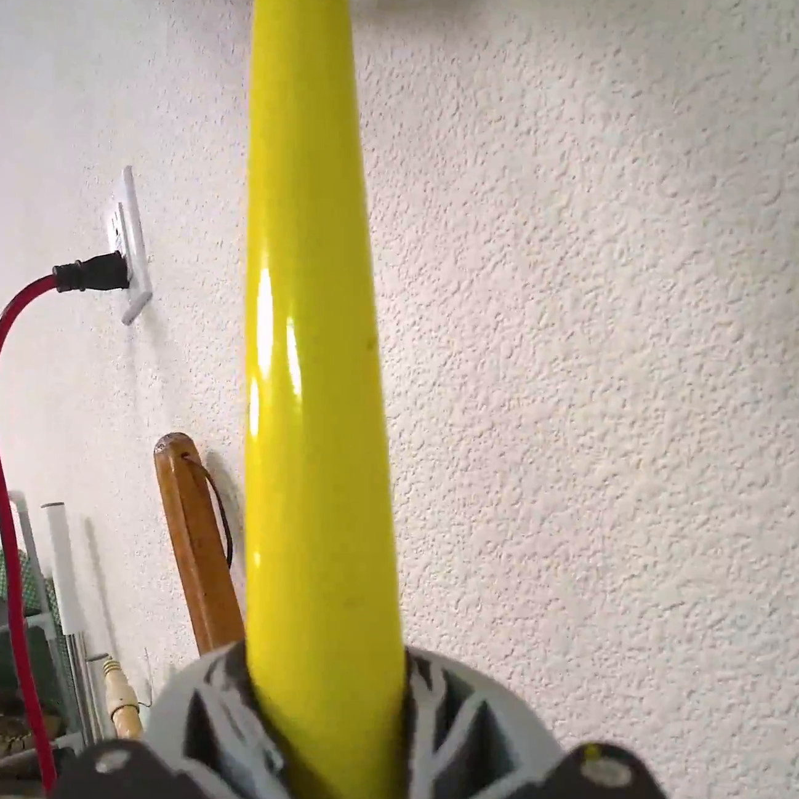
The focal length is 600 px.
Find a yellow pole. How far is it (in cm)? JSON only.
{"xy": [316, 306], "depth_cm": 10.4}
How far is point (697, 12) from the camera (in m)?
0.146
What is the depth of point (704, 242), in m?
0.160
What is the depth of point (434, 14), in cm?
21.6
